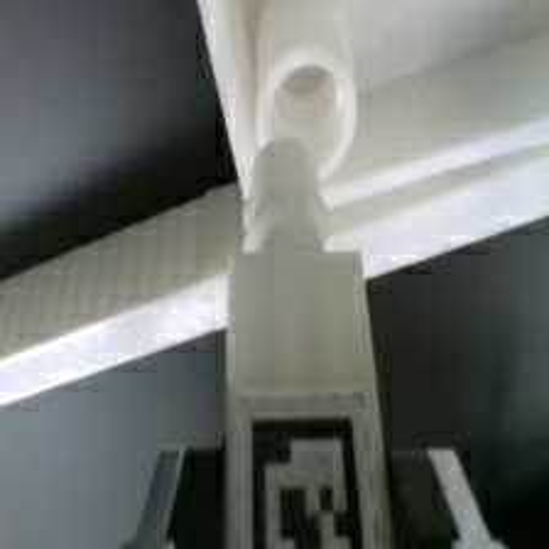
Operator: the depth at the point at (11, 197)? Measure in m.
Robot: 0.177 m.
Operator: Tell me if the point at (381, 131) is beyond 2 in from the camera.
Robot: yes
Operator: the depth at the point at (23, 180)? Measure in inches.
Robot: I'd say 6.8 in.
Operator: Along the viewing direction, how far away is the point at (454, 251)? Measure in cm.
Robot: Maybe 20.8 cm.
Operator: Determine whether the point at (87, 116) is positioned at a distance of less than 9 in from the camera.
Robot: yes
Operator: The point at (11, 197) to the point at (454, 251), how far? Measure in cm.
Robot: Looks like 21.9 cm.
